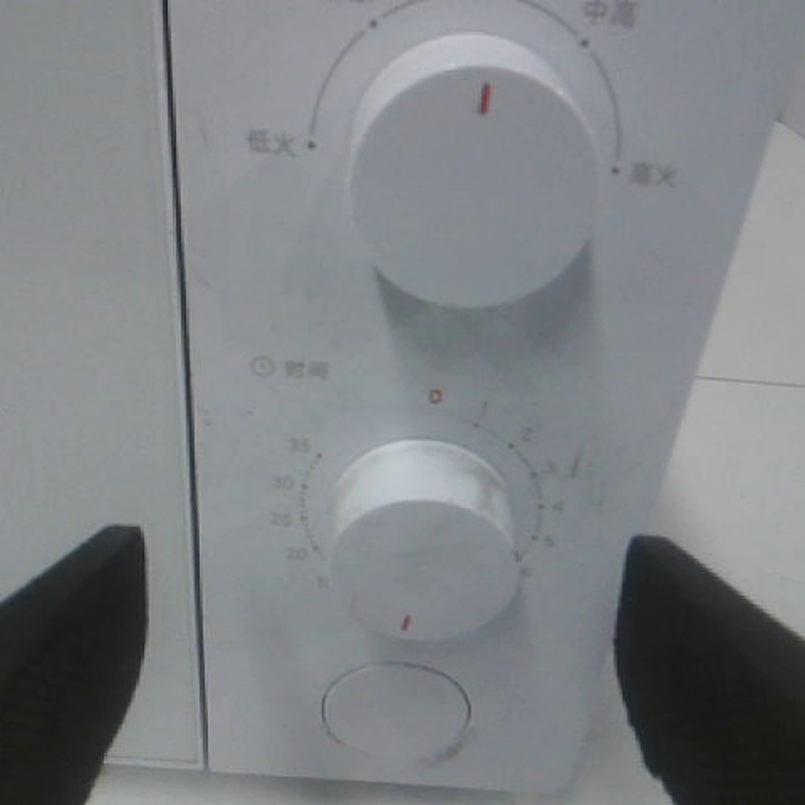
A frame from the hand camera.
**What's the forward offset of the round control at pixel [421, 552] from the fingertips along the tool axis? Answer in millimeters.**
The round control at pixel [421, 552] is 31 millimeters ahead.

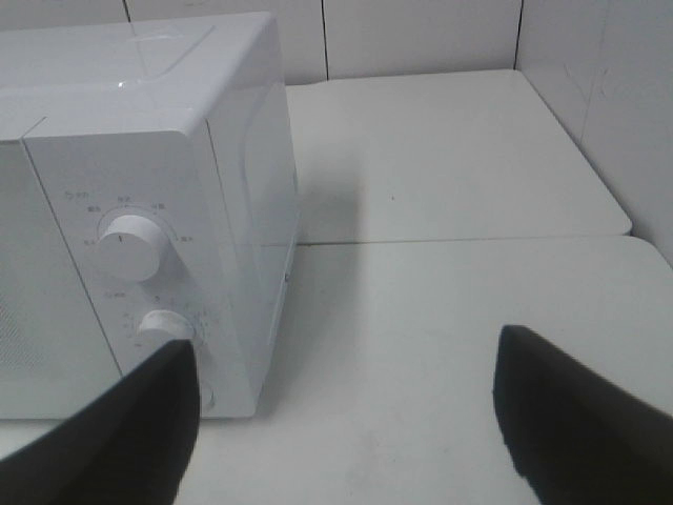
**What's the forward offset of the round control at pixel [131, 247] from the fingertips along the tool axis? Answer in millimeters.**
The round control at pixel [131, 247] is 176 millimeters ahead.

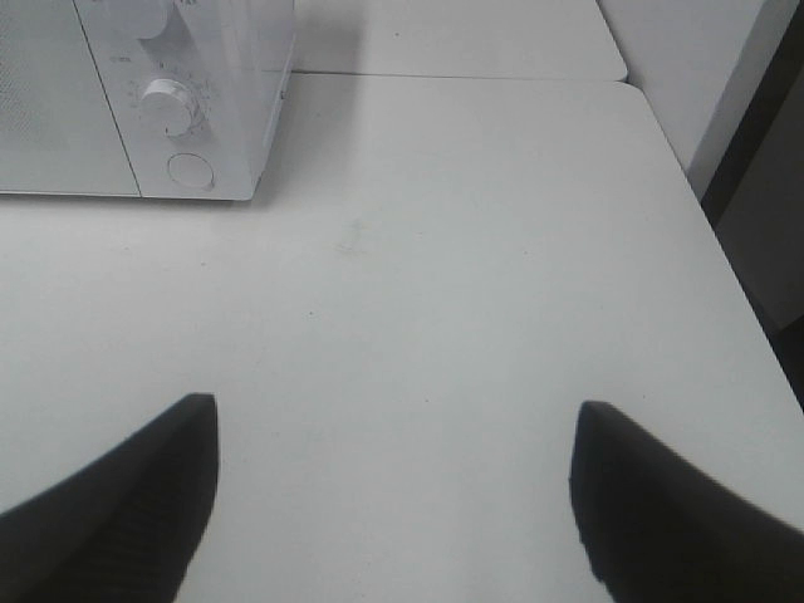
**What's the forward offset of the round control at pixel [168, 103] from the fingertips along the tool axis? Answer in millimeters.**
The round control at pixel [168, 103] is 357 millimeters ahead.

